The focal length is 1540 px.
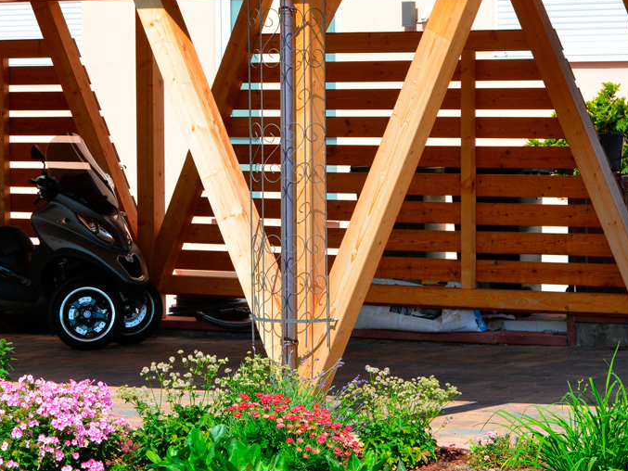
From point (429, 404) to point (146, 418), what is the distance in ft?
4.05

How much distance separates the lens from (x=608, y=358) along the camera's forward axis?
10.2 meters

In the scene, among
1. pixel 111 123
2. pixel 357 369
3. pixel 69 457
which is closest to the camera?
pixel 69 457

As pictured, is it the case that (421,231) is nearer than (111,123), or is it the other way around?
(421,231)

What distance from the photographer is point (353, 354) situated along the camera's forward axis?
10444 mm

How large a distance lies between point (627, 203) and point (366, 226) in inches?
172

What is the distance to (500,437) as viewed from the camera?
6.93m

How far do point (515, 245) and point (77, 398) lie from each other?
4784mm

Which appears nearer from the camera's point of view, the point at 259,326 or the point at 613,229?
the point at 259,326

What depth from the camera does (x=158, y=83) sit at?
40.1 ft

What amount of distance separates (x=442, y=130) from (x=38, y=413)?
5131 mm

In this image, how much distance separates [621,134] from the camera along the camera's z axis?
1098 cm

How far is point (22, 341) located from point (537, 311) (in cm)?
369

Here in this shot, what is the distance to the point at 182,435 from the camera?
21.6ft

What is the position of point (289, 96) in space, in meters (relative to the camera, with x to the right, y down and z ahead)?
(-0.12, -0.66, 7.35)

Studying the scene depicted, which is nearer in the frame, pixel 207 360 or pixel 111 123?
pixel 207 360

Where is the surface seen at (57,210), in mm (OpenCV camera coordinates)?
(-1779, -177, 10654)

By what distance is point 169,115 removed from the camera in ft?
62.6

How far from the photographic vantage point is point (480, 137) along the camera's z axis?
10.8 m

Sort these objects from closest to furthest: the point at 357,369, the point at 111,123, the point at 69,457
the point at 69,457
the point at 357,369
the point at 111,123

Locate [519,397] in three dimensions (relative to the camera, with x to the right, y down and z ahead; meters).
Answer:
(1.14, 0.90, 8.65)

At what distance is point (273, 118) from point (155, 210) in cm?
154

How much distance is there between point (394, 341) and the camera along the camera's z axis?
11062 millimetres
